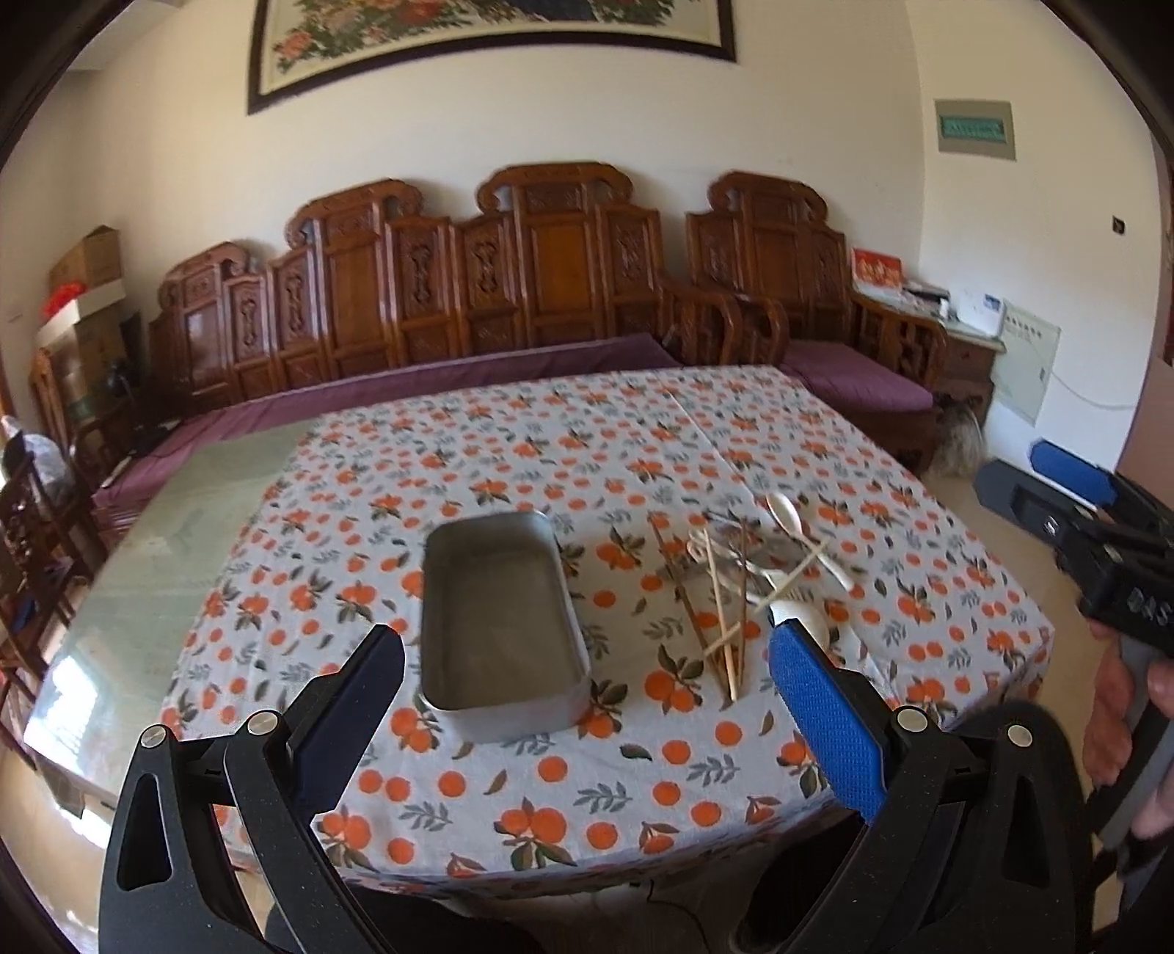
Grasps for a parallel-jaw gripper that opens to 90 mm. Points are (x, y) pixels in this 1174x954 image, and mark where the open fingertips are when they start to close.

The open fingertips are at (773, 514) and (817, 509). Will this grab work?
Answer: No

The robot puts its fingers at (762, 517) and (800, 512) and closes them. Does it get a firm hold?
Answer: Yes

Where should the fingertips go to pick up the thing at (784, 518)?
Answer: [[757, 517], [802, 510]]

